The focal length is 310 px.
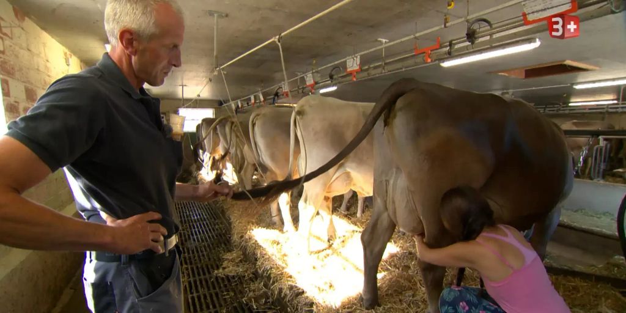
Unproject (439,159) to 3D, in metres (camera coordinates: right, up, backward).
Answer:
(0.74, -0.02, -1.84)

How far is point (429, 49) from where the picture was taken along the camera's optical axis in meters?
4.11

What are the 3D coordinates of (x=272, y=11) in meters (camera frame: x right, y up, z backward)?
(-0.54, 1.94, -4.20)

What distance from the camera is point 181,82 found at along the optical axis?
9.95 meters

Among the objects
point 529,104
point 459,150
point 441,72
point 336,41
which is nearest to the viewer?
point 459,150

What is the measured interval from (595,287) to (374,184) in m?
2.17

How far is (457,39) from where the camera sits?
404 centimetres

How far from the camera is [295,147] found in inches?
158

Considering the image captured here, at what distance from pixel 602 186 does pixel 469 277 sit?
10.4 feet

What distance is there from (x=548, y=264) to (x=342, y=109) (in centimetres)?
262

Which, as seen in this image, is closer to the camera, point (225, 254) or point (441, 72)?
point (225, 254)

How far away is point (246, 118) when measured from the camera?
21.6 ft

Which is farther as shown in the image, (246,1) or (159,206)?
(246,1)

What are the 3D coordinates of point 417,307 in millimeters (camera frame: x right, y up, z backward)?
(846, -1228, -2553)

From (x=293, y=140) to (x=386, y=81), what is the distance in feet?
23.2

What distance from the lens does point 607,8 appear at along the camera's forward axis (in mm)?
2820

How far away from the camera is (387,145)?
7.53ft

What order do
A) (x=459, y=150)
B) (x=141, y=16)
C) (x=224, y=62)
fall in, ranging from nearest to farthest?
(x=141, y=16), (x=459, y=150), (x=224, y=62)

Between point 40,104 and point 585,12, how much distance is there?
4.02 metres

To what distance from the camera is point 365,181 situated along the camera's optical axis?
341 centimetres

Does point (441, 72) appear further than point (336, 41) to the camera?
Yes

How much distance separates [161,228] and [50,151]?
15.1 inches

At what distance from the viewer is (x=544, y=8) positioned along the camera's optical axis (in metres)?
2.79
